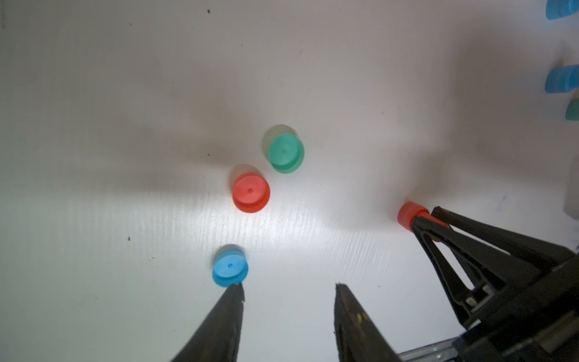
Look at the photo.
The horizontal offset in the image from the tool tip to the blue cap at (230, 269) is 1.7 inches to the left.
For alignment with the red cap at (250, 192), the direction of travel is left.
For the jaws to point directly at the red cap at (250, 192), the camera frame direction is up.
The axial distance from the jaws to the red cap at (250, 192) is 2.5 inches.
The camera sees the blue cap at (230, 269) at a depth of 6.1 inches.
